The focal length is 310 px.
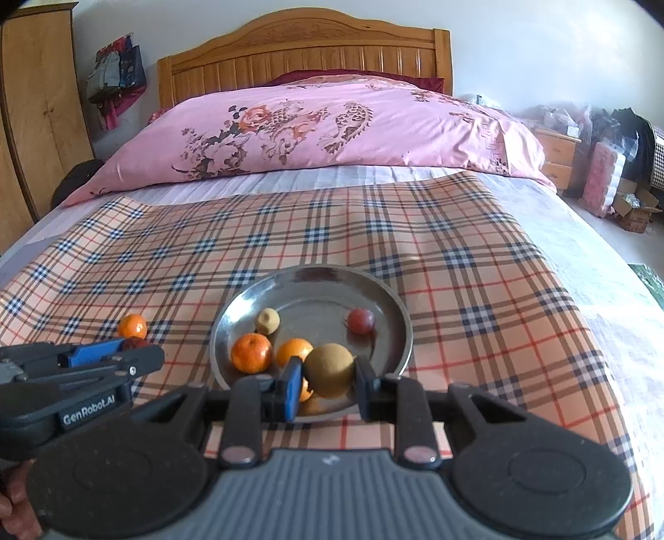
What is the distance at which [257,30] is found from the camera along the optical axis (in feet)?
4.600

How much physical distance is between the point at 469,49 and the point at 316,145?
5.375 feet

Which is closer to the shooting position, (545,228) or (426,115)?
(545,228)

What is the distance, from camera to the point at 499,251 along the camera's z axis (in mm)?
380

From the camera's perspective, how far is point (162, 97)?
1.633 m

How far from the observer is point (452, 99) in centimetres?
107.3

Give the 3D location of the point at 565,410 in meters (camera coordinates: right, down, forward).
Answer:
(0.209, 0.106, 0.204)

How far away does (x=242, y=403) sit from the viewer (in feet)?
0.252

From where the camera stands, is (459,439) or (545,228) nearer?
(459,439)

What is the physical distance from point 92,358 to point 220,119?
0.845 m

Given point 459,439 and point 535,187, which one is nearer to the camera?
point 459,439

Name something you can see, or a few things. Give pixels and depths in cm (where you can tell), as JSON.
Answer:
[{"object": "round tan fruit", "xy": [329, 369], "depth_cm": 12.4}, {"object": "wardrobe", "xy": [37, 116]}]

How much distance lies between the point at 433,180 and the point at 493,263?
1.152ft

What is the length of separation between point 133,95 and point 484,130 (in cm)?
234.1

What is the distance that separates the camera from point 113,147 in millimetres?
1857

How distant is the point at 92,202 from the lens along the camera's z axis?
2.790ft

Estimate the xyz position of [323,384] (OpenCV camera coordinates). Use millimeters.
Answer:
(-3, 38, 123)

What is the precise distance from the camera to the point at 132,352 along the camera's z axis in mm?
166
